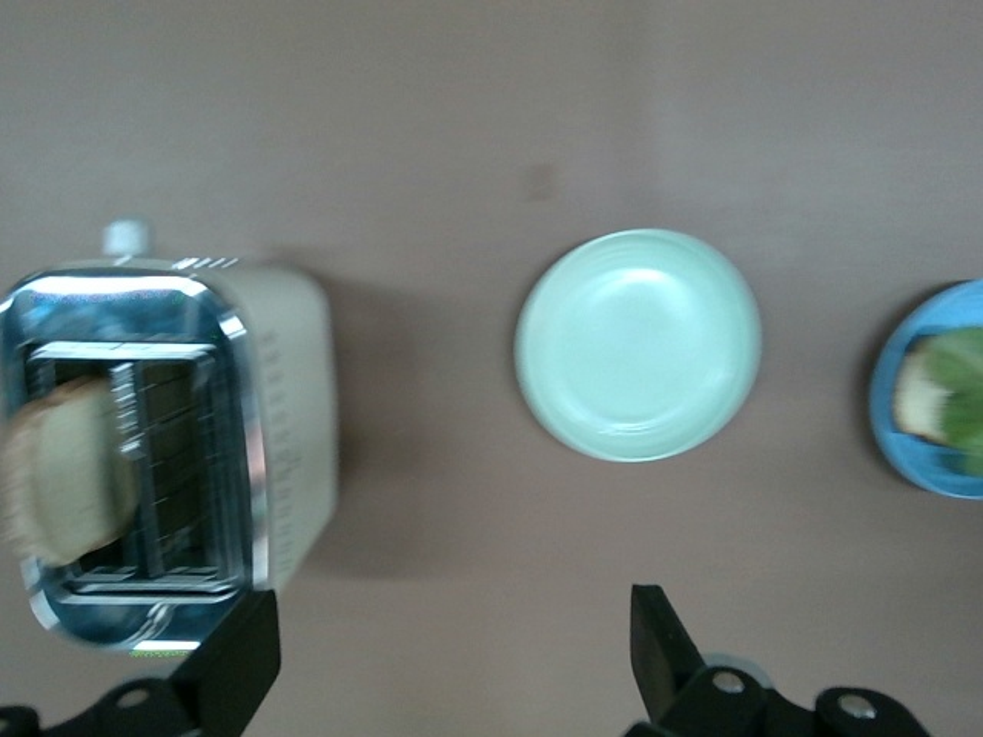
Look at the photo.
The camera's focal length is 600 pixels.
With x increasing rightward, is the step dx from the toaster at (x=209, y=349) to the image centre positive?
yes
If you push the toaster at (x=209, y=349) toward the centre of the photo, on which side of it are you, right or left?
left
